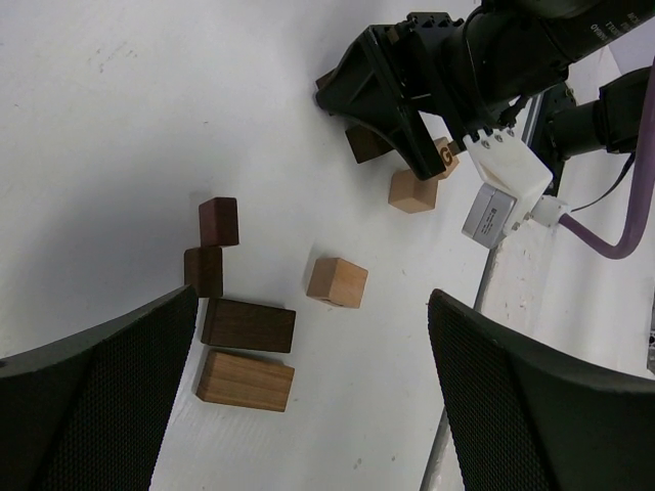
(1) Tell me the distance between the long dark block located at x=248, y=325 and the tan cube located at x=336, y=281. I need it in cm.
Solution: Measured in 3D, the distance from the long dark block located at x=248, y=325 to the tan cube located at x=336, y=281 is 6.8 centimeters.
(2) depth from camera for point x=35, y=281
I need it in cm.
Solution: The distance between the lens and point x=35, y=281 is 20.6 centimeters.
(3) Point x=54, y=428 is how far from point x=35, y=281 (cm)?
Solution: The straight-line distance between point x=35, y=281 and point x=54, y=428 is 16.7 centimeters.
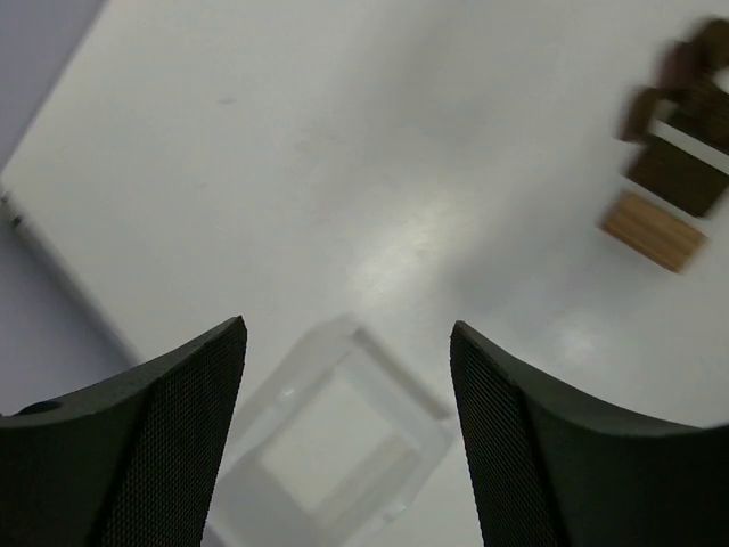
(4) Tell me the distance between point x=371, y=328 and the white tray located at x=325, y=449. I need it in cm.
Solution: Measured in 3D, the distance from point x=371, y=328 to the white tray located at x=325, y=449 is 12.3 centimeters.
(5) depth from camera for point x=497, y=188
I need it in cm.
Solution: The distance between the lens and point x=497, y=188 is 34.0 centimeters.
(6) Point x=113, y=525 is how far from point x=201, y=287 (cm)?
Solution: The straight-line distance between point x=201, y=287 and point x=113, y=525 is 36.8 centimeters.
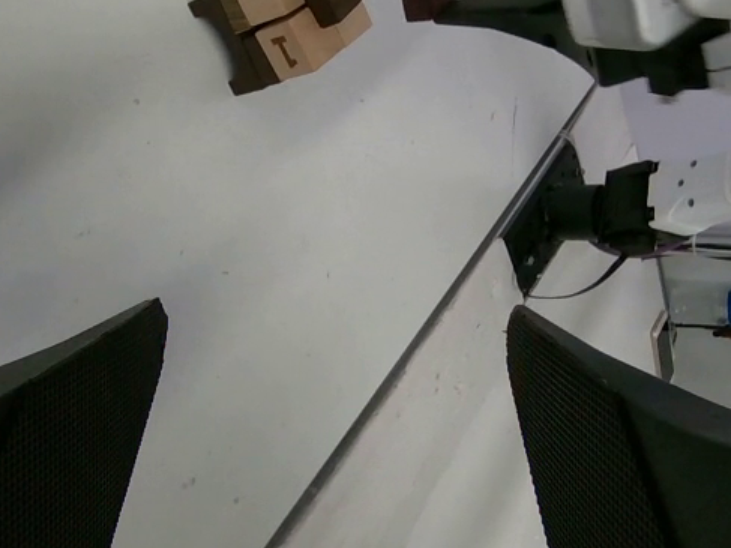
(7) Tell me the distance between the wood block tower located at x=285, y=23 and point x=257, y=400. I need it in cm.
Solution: Measured in 3D, the distance from the wood block tower located at x=285, y=23 to point x=257, y=400 is 23.3 centimeters.
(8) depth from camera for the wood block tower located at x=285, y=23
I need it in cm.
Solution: The distance between the lens and the wood block tower located at x=285, y=23 is 29.7 centimeters.
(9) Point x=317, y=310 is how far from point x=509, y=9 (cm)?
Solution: The straight-line distance between point x=509, y=9 and point x=317, y=310 is 24.7 centimeters.
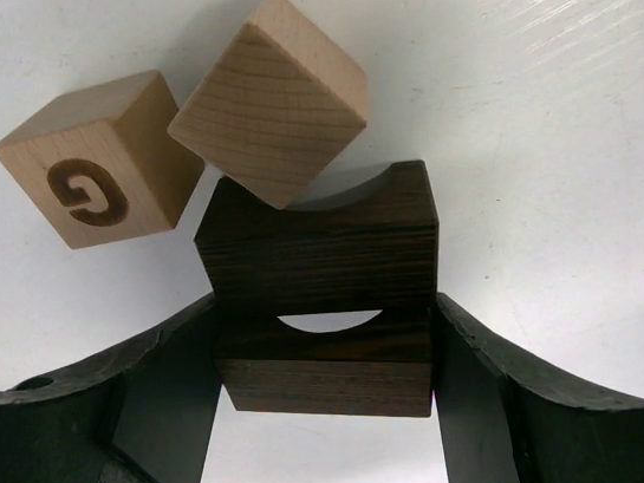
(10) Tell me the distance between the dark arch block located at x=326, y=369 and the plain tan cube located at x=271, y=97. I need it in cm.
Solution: Measured in 3D, the distance from the dark arch block located at x=326, y=369 to the plain tan cube located at x=271, y=97 is 6.8 centimeters.
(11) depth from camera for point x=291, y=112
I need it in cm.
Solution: The distance between the lens and point x=291, y=112 is 9.3 centimeters.
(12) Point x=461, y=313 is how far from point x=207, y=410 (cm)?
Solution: The straight-line distance between point x=207, y=410 and point x=461, y=313 is 7.1 centimeters.
